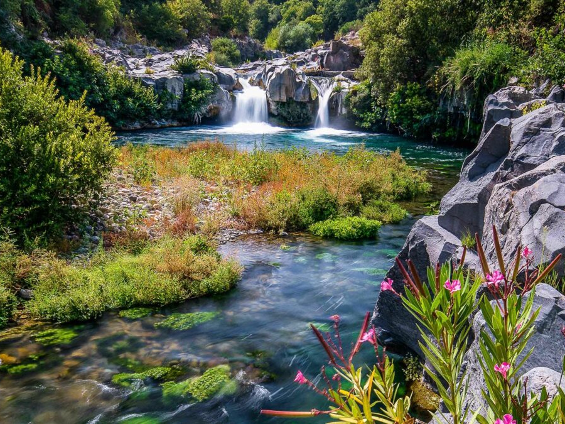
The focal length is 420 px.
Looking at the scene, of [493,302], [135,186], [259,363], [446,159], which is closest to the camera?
[493,302]

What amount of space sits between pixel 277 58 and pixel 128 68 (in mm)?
18224

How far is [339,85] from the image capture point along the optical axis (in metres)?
28.8

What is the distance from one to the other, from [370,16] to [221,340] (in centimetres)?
2486

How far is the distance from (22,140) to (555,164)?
24.9 ft

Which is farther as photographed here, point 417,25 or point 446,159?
point 417,25

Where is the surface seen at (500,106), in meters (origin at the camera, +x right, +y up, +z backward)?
(3.93, 1.91, -7.70)

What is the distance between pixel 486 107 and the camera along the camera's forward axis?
8820 mm

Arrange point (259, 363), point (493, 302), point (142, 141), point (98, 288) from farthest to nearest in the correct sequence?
point (142, 141) → point (98, 288) → point (259, 363) → point (493, 302)

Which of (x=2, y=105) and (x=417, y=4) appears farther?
(x=417, y=4)

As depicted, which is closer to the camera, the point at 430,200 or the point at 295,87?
the point at 430,200

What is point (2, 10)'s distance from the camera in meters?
22.4

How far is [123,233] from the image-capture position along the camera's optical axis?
8213 millimetres

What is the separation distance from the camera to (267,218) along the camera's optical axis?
967 cm

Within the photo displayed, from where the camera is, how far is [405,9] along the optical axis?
22.7m

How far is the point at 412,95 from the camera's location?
23.1m

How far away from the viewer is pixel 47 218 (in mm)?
7233

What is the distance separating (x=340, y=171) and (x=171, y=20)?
3879 cm

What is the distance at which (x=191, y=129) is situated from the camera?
1064 inches

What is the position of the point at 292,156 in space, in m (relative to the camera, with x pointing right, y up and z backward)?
(0.31, 1.83, -13.87)

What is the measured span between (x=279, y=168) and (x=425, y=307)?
37.2 ft

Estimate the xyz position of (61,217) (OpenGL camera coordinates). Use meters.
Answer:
(-4.00, -0.10, -7.45)

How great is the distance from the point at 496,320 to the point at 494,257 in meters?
2.59
